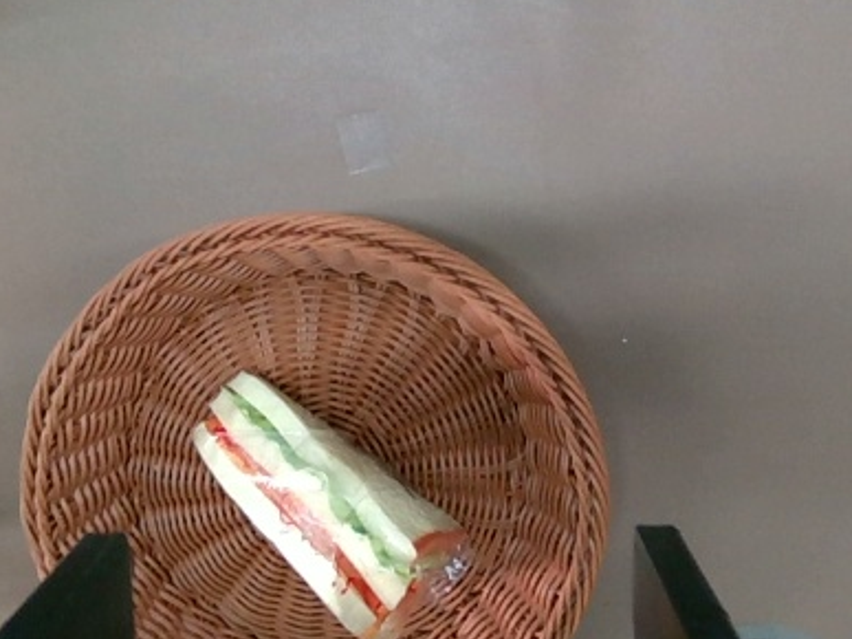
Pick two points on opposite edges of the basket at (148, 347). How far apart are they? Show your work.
True size: about 29.8 cm
Edge pixels: (20, 479), (608, 479)
Apparent size = 608 - 20 = 588 px
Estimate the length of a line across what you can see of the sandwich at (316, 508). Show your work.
True size: about 5.8 cm
Edge pixels: (276, 549), (368, 457)
Apparent size = sqrt((368 - 276)^2 + (549 - 457)^2) = 130 px
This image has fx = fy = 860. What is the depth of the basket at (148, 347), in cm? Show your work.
Depth = focal length * true size / apparent size = 860 * 29.8 / 588 = 43.6 cm
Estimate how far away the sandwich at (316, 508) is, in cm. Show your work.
Depth = focal length * true size / apparent size = 860 * 5.8 / 130 = 38.4 cm
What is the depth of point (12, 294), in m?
0.480
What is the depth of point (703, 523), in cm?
47.8
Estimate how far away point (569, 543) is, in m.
0.431
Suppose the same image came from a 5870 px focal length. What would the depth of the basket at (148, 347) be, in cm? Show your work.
Depth = focal length * true size / apparent size = 5870 * 29.8 / 588 = 297.5 cm
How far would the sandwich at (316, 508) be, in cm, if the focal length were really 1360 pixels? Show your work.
Depth = focal length * true size / apparent size = 1360 * 5.8 / 130 = 60.7 cm
